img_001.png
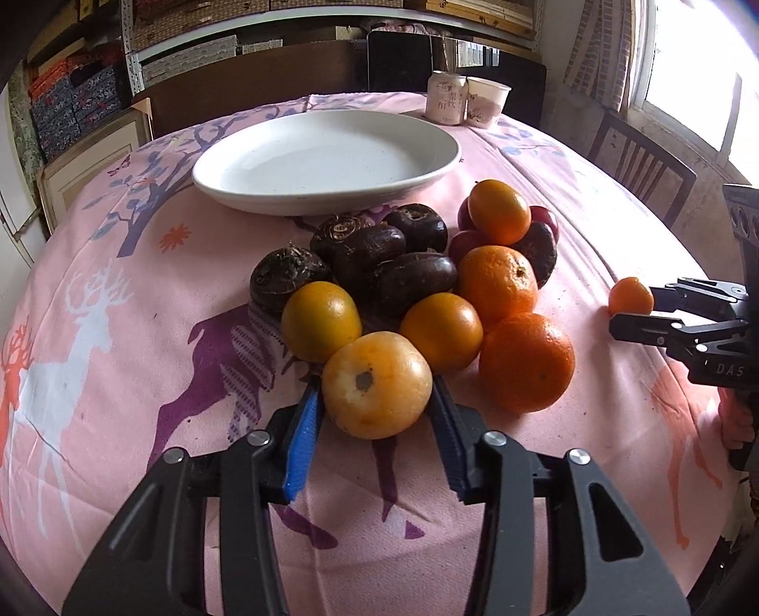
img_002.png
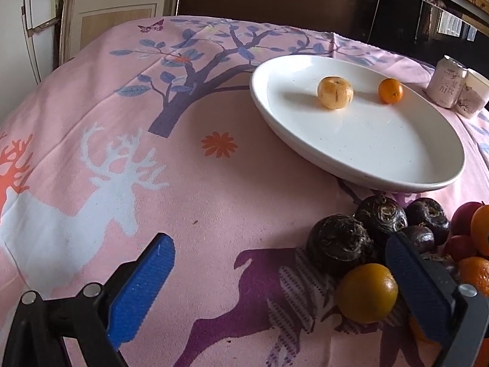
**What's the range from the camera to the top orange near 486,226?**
It's roughly 146 millimeters from the lens.

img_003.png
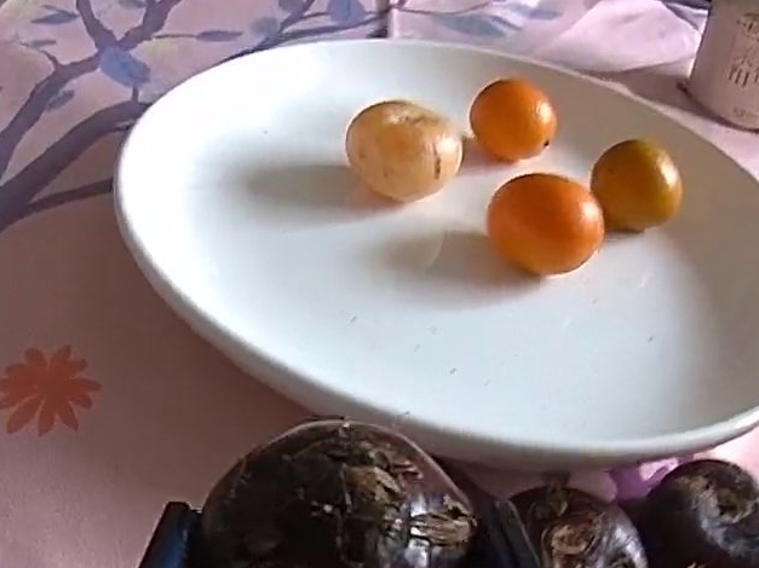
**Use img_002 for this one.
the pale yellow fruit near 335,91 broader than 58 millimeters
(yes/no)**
no

